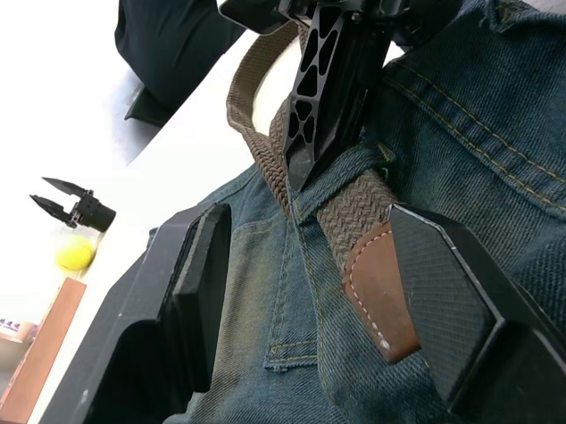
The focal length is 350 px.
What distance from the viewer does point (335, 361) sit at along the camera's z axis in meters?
0.116

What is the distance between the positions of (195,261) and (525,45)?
134 mm

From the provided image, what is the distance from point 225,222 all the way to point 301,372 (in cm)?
9.1

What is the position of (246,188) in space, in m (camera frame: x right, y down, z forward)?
(-0.029, -0.019, 0.283)

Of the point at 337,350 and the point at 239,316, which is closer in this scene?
the point at 337,350

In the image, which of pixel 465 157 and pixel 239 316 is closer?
pixel 465 157

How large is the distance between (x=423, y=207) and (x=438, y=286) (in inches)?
2.74

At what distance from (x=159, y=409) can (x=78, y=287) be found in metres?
0.577

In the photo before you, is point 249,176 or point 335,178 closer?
point 335,178

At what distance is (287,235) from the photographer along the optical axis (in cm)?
20.6

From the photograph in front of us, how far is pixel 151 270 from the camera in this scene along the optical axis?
0.207ft

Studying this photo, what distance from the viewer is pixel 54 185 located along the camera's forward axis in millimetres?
663

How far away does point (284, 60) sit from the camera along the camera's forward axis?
38.3 cm

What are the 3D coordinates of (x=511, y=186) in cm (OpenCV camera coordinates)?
(7.4, -0.8, 11.2)

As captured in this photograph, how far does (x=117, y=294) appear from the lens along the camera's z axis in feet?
0.199

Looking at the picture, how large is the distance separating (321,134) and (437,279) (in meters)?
0.097

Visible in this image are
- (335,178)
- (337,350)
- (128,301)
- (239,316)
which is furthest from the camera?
(239,316)

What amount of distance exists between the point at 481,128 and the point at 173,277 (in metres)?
0.121

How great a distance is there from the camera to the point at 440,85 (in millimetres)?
144

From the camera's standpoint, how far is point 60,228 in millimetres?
667

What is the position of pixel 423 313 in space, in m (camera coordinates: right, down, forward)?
(0.032, 0.023, 0.078)

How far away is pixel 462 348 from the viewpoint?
63mm

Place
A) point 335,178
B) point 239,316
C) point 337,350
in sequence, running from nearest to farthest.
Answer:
point 337,350 → point 335,178 → point 239,316
